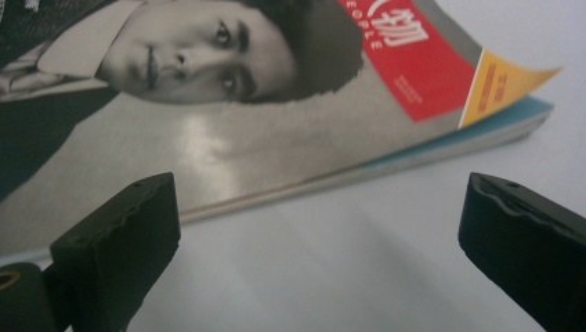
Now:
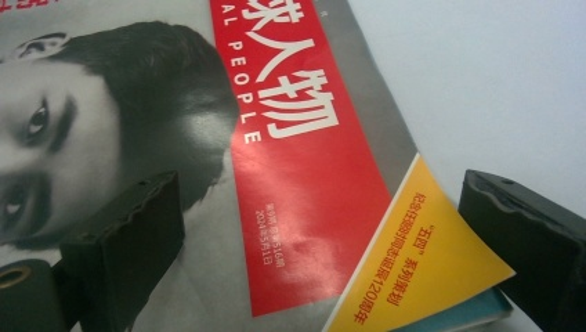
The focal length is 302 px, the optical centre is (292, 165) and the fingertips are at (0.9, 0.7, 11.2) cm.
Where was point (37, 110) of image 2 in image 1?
[219, 28]
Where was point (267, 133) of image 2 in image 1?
[384, 43]
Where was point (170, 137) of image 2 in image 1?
[320, 45]
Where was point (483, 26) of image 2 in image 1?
out of view
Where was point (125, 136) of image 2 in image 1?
[290, 43]
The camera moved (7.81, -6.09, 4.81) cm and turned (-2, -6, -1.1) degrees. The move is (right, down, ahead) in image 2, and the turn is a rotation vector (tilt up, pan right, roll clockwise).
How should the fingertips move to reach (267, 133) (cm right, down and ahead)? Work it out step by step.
In image 1: (384, 43)
Lens distortion: small
With the camera's turn undone = (384, 43) rotated by (2, 6, 1.1) degrees = (424, 28)
Disparity in x = 424 - 267 = 157 px
Pixels from centre = 424 - 292 = 132 px
Depth = (focal length * move right - pixels from centre * move ahead) / disparity = (302 * 7.81 - 132 * 4.81) / 157 = (2358.62 - 634.92) / 157 = 1723.7 / 157 = 11.0 cm
Right of the camera = (x - centre x) * depth / focal length = (267 - 292) * 11.0 / 302 = -0.9 cm
Down from the camera = (y - centre y) * depth / focal length = (133 - 165) * 11.0 / 302 = -1.2 cm
From the fingertips = (right, down, depth) - fingertips = (-0.9, -1.2, 11.0) - (0.9, 0.7, 11.2) = (-1.8, -1.9, -0.2) cm
If I closed now, would that point be between the fingertips? maybe
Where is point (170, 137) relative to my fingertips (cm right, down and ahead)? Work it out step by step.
In image 1: (320, 45)
Lens distortion: small
With the camera's turn undone = (320, 45) rotated by (2, 6, 1.1) degrees = (355, 31)
Disparity in x = 355 - 170 = 185 px
Pixels from centre = 355 - 292 = 63 px
Depth = (focal length * move right - pixels from centre * move ahead) / disparity = (302 * 7.81 - 63 * 4.81) / 185 = (2358.62 - 303.03) / 185 = 2055.59 / 185 = 11.1 cm
Right of the camera = (x - centre x) * depth / focal length = (170 - 292) * 11.1 / 302 = -4.5 cm
Down from the camera = (y - centre y) * depth / focal length = (137 - 165) * 11.1 / 302 = -1.0 cm
From the fingertips = (right, down, depth) - fingertips = (-4.5, -1.0, 11.1) - (0.9, 0.7, 11.2) = (-5.4, -1.7, -0.1) cm
If I closed now, would that point be between the fingertips? no
